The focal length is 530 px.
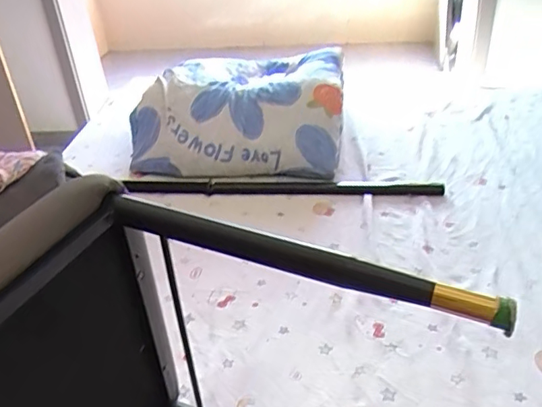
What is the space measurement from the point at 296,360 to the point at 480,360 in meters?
0.288

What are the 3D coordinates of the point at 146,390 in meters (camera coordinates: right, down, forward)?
(-0.156, 0.235, 0.667)

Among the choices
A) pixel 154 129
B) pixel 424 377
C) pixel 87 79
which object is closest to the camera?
pixel 424 377

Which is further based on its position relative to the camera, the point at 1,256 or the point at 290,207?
the point at 290,207

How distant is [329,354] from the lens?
2.776ft

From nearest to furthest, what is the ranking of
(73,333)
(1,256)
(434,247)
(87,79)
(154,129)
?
(1,256)
(73,333)
(434,247)
(154,129)
(87,79)

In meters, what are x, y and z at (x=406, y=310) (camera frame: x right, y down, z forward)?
(0.233, 0.183, 0.908)

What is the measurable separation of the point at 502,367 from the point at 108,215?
64.7cm

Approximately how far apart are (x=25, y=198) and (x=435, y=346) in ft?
2.522

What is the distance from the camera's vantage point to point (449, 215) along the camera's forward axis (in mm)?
1178

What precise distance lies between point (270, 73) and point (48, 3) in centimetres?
124.1

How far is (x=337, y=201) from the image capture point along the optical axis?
121.0cm

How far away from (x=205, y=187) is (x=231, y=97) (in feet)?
0.786

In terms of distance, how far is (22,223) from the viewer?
1.527 feet

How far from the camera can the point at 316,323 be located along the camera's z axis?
0.893 metres

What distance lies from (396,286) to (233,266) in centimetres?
61.0

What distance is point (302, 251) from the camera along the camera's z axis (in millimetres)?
462

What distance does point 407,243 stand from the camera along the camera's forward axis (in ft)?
3.575

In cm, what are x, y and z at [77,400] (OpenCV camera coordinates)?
(-22.8, 23.3, 62.6)

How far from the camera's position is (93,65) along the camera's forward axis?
2.385 metres

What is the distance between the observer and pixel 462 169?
131.9 cm

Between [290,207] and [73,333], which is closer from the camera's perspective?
[73,333]

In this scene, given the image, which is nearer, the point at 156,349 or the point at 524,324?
the point at 156,349
